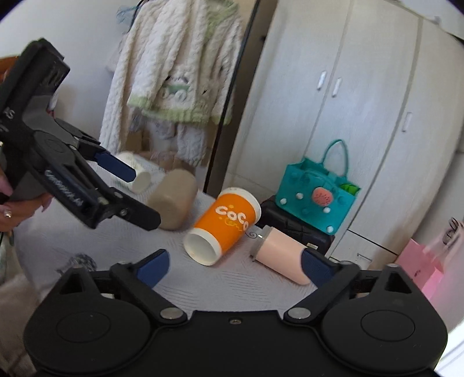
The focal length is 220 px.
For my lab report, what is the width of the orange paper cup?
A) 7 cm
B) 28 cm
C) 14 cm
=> A
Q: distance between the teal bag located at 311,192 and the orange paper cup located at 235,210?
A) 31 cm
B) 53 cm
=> B
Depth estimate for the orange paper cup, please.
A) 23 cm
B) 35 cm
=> B
